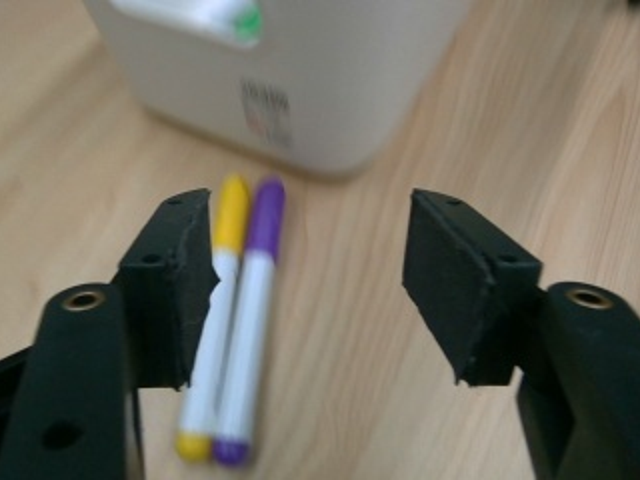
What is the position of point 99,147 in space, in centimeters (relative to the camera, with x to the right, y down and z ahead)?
(-13.7, -5.8, 25.8)

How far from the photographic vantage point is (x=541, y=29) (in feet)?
1.019

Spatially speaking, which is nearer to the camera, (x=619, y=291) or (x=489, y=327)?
(x=489, y=327)

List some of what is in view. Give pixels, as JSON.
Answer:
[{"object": "yellow marker", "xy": [219, 301]}]

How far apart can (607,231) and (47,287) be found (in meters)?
0.283

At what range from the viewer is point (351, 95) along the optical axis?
17.7 centimetres

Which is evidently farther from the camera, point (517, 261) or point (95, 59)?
point (95, 59)

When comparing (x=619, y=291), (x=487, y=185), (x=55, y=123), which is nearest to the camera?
(x=619, y=291)

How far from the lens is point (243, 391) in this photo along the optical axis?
6.81 inches

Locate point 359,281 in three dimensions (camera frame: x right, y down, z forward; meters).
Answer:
(0.018, 0.020, 0.212)

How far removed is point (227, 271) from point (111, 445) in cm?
15.4

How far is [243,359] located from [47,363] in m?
0.125

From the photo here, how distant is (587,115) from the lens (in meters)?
0.267

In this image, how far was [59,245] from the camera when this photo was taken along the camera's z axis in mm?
222

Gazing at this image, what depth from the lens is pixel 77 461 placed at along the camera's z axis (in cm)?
4.6

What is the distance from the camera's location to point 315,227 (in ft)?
0.747

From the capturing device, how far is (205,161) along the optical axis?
9.89 inches

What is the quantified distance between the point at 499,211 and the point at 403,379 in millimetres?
104
